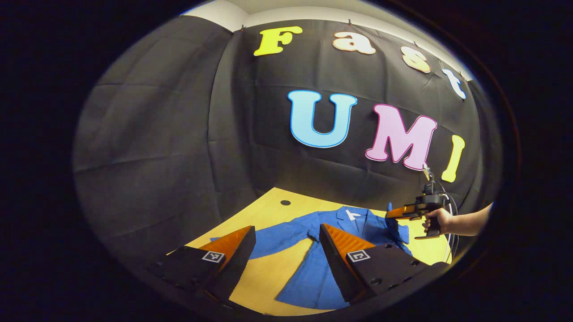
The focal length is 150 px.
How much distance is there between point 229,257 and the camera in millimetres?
71

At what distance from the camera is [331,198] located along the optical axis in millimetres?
791

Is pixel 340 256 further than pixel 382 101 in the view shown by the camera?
No

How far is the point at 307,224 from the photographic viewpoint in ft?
1.685

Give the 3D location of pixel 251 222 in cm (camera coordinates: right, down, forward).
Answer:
(-12.8, 24.6, 48.4)

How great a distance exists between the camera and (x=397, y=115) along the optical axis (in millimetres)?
453

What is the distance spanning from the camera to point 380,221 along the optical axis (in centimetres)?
52.3

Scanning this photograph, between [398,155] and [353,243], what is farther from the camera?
[398,155]

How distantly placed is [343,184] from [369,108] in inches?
18.01

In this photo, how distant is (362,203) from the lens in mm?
725

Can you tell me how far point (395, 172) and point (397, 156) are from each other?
0.102 meters

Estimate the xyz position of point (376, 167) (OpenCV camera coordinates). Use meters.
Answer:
(0.450, 0.016, 0.609)

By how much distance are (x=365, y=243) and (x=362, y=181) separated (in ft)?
2.230

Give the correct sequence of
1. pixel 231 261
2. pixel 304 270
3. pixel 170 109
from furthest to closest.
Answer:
pixel 170 109, pixel 304 270, pixel 231 261

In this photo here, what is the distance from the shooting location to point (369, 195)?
2.261ft

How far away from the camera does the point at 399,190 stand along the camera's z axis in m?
0.598

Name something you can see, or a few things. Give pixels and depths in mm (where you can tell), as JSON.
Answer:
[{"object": "blue long-sleeved garment", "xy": [313, 259], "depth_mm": 328}, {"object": "yellow table", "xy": [268, 210]}]

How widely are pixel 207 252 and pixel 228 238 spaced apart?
0.122 ft
